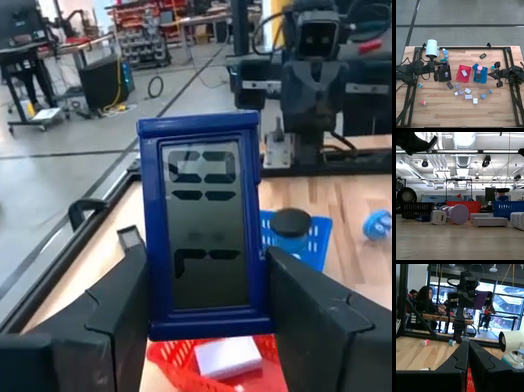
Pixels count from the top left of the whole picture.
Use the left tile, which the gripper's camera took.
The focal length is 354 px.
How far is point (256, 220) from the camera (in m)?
0.099
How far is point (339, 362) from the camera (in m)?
0.063
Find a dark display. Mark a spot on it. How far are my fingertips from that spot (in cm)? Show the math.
Where the fingertips would meet: at (208, 261), depth ~ 11.0 cm
Dark display: at (207, 218), depth ~ 9.9 cm
Forward = object depth - fingertip depth = 9.9 - 11.0 = -1.1 cm
Right of the fingertips ~ -0.1 cm
Down from the fingertips ~ -1.4 cm
Total distance = sqrt(forward**2 + right**2 + down**2) = sqrt((-1.1)**2 + (-0.1)**2 + (-1.4)**2) = 1.8 cm
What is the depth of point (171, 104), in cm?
429.4
